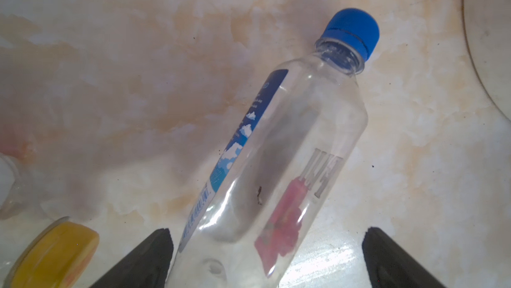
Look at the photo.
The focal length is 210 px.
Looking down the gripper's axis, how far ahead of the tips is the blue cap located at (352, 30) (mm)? about 65 millimetres
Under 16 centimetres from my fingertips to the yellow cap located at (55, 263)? yes
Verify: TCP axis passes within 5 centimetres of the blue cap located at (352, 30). no
